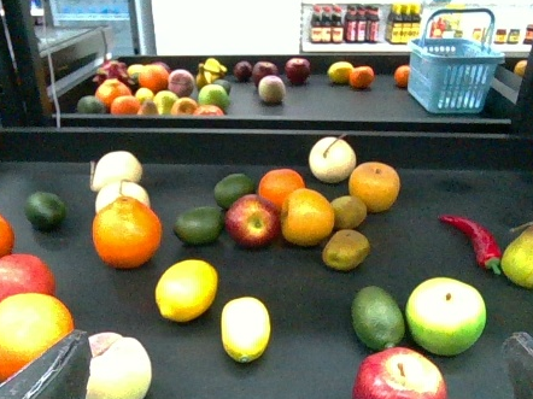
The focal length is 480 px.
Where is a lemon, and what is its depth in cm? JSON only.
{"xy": [187, 291], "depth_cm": 57.9}
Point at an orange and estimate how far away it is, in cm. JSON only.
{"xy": [127, 233], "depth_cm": 67.0}
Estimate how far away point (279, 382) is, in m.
0.515
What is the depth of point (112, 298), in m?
0.643
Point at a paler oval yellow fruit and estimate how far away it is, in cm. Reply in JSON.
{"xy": [244, 328], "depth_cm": 53.1}
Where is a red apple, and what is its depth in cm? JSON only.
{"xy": [398, 394], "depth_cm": 41.5}
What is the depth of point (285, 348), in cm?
56.1
